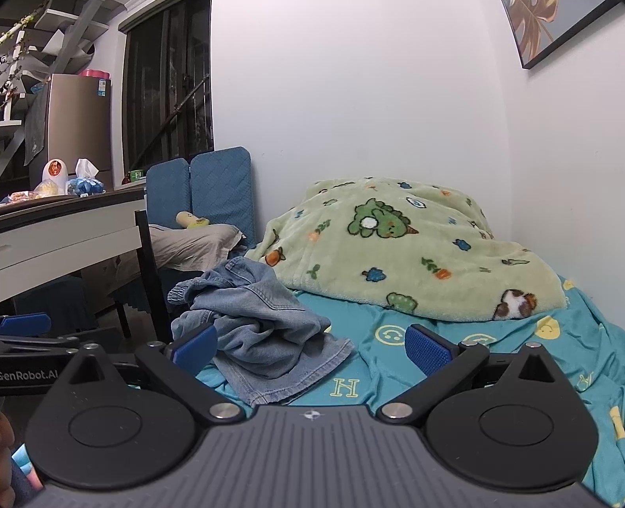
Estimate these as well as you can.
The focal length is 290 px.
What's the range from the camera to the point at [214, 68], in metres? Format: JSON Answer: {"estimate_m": 1.277}
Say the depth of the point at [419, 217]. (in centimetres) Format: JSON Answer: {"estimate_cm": 79.9}
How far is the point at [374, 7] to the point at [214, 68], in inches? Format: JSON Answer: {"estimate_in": 34.5}
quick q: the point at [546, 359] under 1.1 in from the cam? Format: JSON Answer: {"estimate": false}
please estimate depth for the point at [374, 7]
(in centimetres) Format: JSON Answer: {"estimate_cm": 99.3}
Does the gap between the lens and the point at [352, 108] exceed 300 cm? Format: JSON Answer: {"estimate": false}
